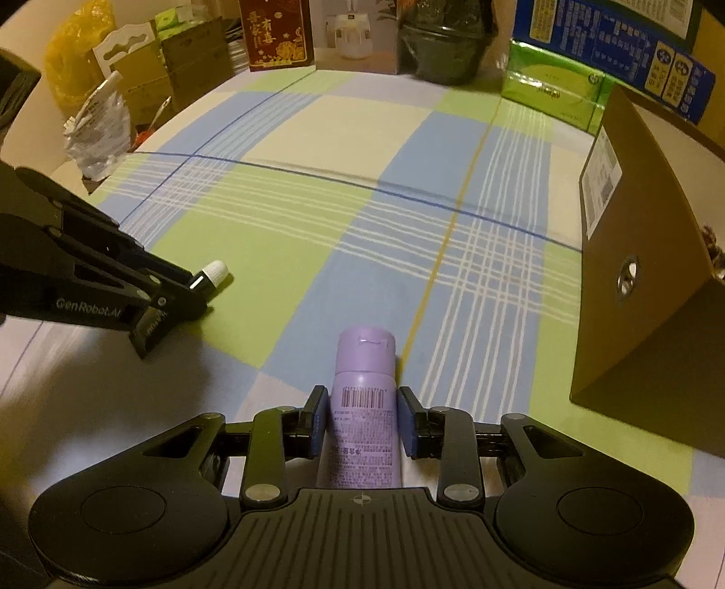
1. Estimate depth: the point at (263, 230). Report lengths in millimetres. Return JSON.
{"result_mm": 233}
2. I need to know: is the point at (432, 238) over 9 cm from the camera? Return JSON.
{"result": true}
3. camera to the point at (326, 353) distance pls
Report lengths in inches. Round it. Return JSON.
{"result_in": 7}
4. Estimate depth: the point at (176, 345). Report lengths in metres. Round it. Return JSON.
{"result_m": 0.18}
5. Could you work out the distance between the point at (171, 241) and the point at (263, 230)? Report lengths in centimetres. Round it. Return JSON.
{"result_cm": 8}
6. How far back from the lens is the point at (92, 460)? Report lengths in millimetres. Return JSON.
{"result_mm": 140}
